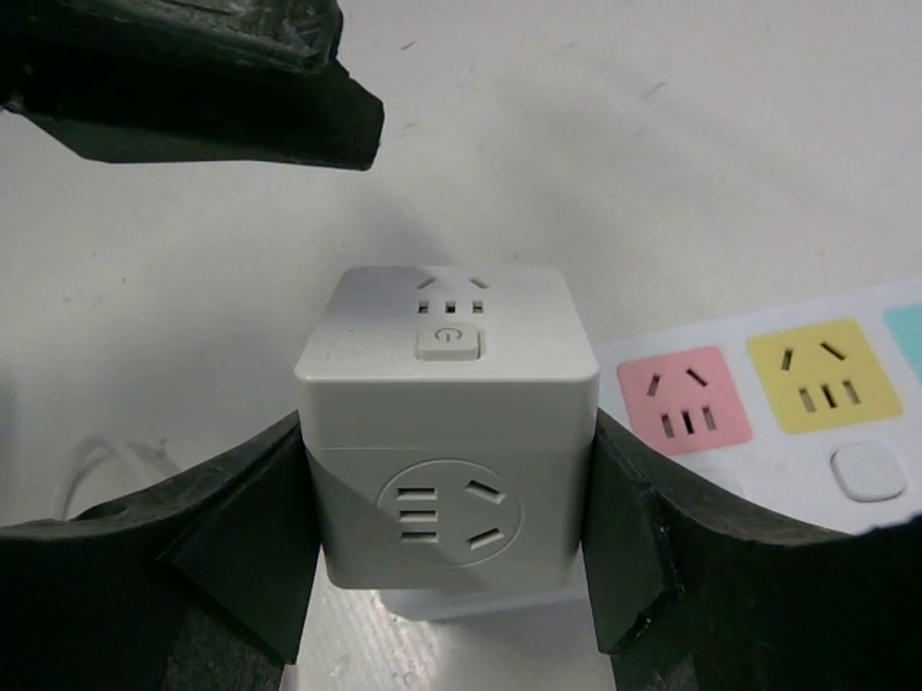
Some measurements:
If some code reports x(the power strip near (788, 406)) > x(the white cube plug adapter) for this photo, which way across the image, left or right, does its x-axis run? right
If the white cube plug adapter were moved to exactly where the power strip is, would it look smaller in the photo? yes
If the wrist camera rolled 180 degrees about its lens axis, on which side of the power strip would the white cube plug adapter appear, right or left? right
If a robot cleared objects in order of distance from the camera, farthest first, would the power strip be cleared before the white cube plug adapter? yes
